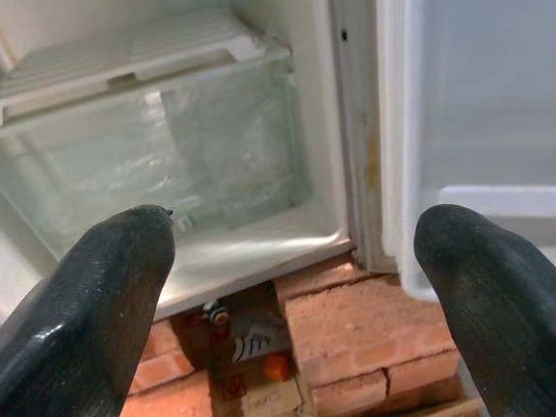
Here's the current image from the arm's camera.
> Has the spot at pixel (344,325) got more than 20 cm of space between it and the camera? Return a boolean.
true
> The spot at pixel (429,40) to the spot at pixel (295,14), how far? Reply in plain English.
Somewhere around 18.8 cm.
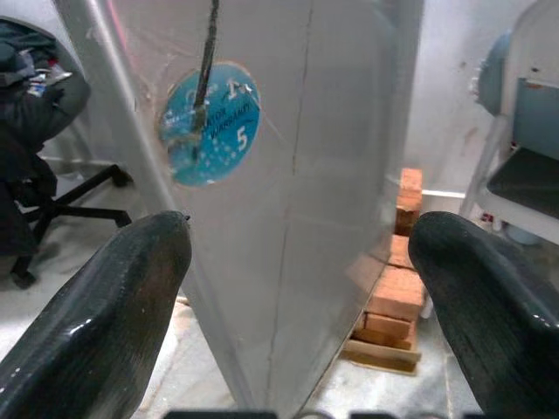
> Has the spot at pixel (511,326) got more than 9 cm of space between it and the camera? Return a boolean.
false
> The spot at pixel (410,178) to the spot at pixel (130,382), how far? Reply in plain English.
Somewhere around 101.4 cm.
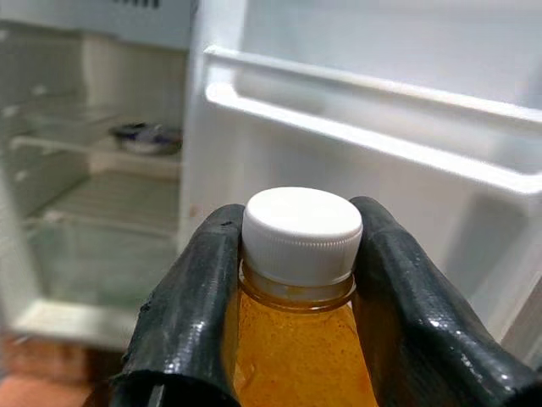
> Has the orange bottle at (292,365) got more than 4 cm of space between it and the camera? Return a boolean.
true
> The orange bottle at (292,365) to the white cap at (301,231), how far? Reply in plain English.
Somewhere around 3.6 cm.
